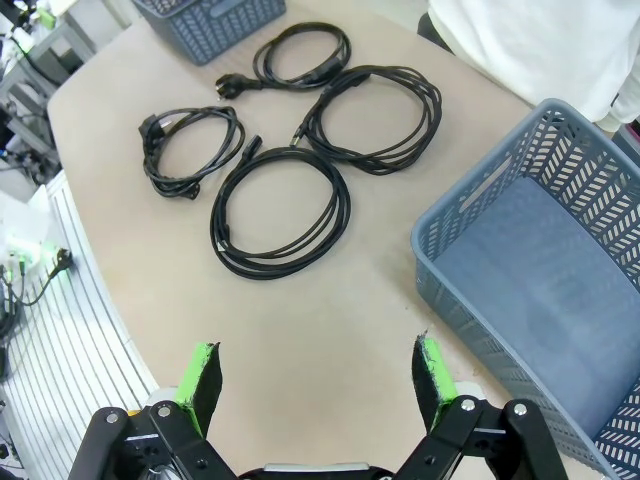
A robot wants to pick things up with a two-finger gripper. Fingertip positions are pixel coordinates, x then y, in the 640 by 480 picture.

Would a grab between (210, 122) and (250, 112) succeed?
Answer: No

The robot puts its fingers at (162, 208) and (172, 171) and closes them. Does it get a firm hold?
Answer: Yes

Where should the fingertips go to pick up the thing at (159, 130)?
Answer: [[217, 124], [239, 106]]

